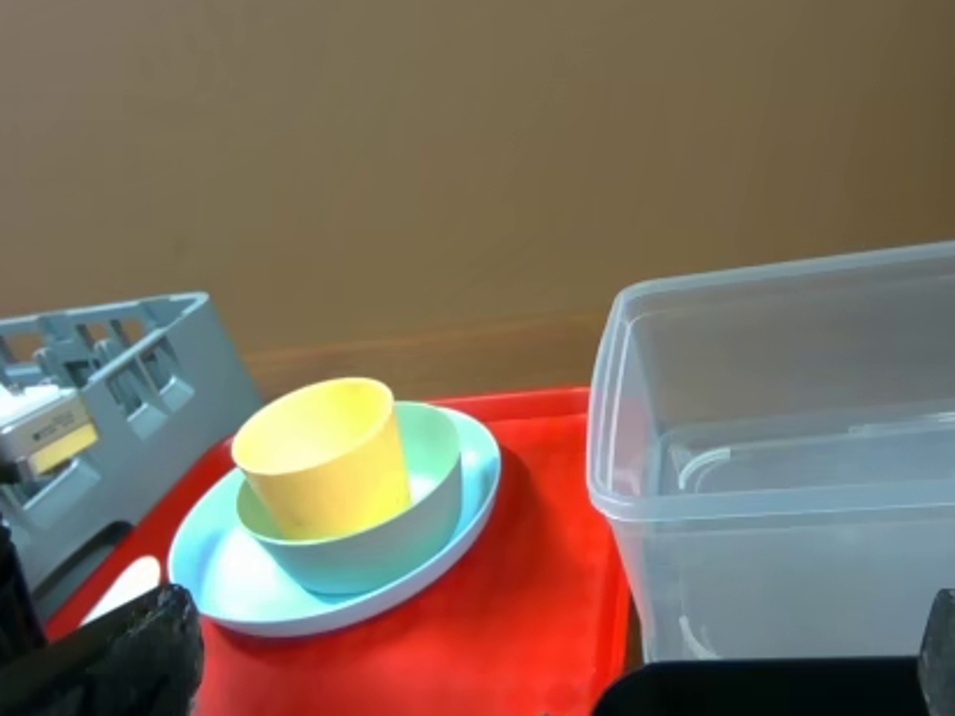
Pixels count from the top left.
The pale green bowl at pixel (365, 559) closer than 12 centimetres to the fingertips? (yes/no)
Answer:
no
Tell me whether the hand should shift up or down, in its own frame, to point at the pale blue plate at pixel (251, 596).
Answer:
down
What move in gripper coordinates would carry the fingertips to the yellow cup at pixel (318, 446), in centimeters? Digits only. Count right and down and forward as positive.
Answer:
[-11.4, 11.6, 22.7]
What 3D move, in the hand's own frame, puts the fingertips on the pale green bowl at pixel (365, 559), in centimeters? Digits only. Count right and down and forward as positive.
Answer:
[-9.2, 16.2, 20.2]
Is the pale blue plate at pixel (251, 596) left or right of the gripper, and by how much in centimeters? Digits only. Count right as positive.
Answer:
-15.7
